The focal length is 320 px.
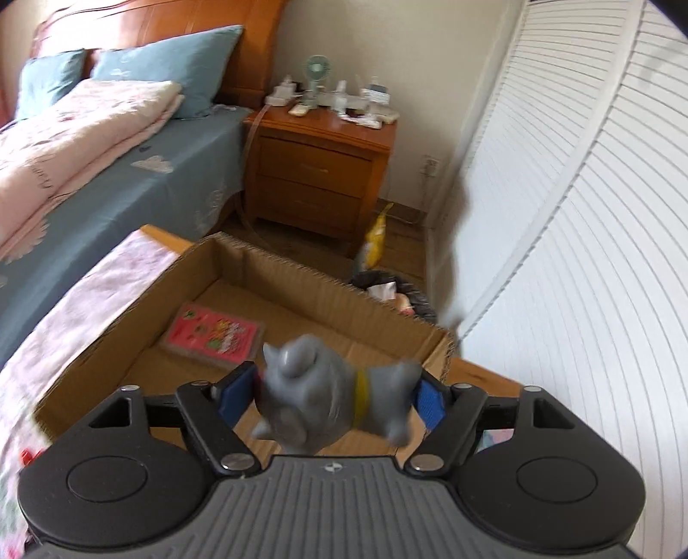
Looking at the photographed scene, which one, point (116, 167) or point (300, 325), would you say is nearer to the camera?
point (300, 325)

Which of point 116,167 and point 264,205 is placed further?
point 264,205

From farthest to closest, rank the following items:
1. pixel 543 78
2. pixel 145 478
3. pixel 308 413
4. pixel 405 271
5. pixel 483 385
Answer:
1. pixel 405 271
2. pixel 543 78
3. pixel 483 385
4. pixel 308 413
5. pixel 145 478

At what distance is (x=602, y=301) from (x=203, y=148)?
3.068 ft

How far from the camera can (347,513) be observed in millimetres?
44

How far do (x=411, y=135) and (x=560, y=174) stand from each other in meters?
0.862

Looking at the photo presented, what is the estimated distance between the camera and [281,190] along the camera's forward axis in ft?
3.525

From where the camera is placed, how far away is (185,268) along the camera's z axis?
0.278 m

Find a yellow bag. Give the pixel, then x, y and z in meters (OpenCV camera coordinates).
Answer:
(375, 241), at (0.121, -0.152, 0.904)

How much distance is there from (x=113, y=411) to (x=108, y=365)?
19.6 centimetres

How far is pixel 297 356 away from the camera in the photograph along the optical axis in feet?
0.370

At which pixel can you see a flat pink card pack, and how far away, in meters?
(212, 335), 0.276 meters

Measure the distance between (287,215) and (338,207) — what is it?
7.97 inches

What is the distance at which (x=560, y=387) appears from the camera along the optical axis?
1.180 feet

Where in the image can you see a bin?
[395,291]

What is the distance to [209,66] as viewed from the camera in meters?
0.814

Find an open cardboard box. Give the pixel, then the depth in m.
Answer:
[300,271], 0.285 m

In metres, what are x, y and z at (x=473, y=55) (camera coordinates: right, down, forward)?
(0.535, -0.911, 0.877)

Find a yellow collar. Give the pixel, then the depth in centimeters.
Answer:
(361, 398), 11.5 centimeters

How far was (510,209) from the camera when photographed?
0.701m

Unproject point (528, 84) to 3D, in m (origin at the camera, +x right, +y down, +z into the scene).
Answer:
(0.569, -0.613, 0.650)

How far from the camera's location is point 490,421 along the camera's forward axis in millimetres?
83
